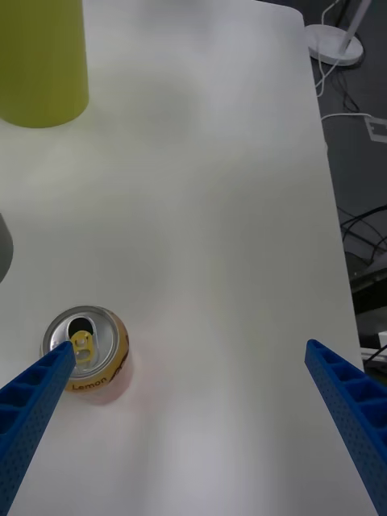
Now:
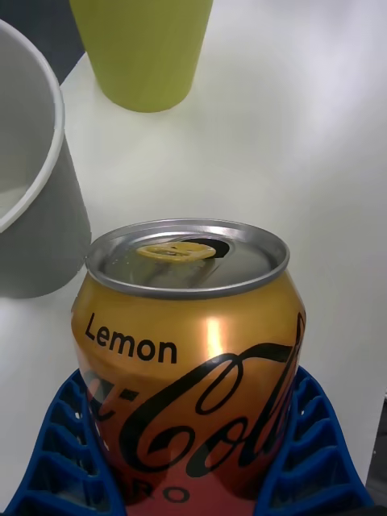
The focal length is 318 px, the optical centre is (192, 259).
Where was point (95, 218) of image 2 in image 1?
[13, 225]
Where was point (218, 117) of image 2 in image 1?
[118, 118]
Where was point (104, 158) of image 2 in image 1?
[12, 171]
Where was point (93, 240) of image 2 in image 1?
[14, 245]
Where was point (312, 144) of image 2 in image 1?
[211, 123]
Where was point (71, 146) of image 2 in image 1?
out of view
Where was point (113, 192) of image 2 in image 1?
[27, 198]
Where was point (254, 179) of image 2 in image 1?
[166, 159]
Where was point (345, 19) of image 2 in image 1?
[209, 35]
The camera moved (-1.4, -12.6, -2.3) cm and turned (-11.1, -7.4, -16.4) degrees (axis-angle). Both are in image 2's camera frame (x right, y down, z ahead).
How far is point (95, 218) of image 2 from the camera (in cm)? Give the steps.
Match in image 1: (13, 225)
Lens distortion: small
Without the rotation = (13, 225) rotated by (11.1, 7.4, 16.4) degrees = (80, 121)
Disparity in y = 121 - 218 = -97 px
Pixels from centre = 121 - 259 = -138 px
Depth = (focal length * move down - pixels from centre * move ahead) / disparity = (318 * (-12.6) - (-138) * (-2.3)) / (-97) = (-4006.8 - 317.4) / (-97) = -4324.2 / (-97) = 44.6 cm
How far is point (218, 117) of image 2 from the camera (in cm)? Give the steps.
Match in image 1: (118, 118)
Lens distortion: small
Without the rotation = (118, 118) rotated by (11.1, 7.4, 16.4) degrees = (210, 28)
Disparity in y = 28 - 117 = -89 px
Pixels from centre = 28 - 259 = -231 px
Depth = (focal length * move down - pixels from centre * move ahead) / disparity = (318 * (-12.6) - (-231) * (-2.3)) / (-89) = (-4006.8 - 531.3) / (-89) = -4538.1 / (-89) = 51.0 cm
